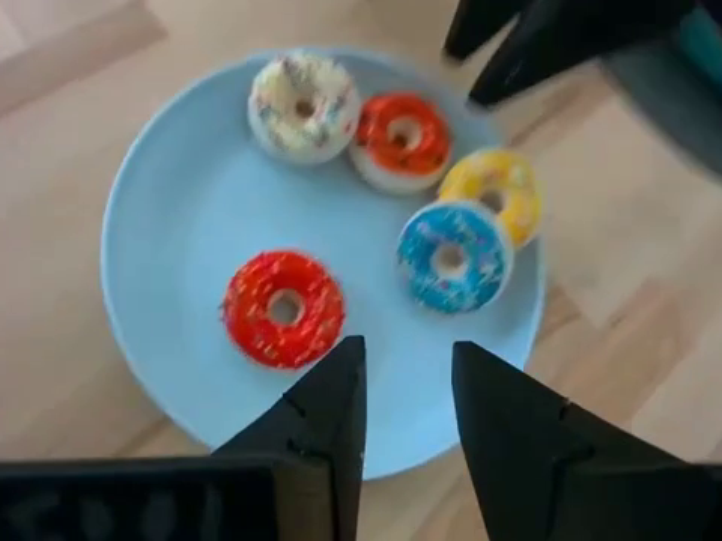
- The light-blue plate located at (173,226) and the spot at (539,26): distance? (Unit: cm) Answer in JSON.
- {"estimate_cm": 16.5}
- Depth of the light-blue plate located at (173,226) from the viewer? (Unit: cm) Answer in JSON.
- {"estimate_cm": 21.0}
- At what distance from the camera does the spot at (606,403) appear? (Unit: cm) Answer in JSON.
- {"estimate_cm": 23.7}
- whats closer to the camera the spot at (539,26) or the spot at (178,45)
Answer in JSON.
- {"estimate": "spot at (539,26)"}
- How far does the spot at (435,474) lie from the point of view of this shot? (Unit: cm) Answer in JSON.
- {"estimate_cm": 21.4}
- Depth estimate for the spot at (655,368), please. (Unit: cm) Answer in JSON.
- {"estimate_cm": 24.6}
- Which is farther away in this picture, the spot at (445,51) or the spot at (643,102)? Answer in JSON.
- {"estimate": "spot at (643,102)"}
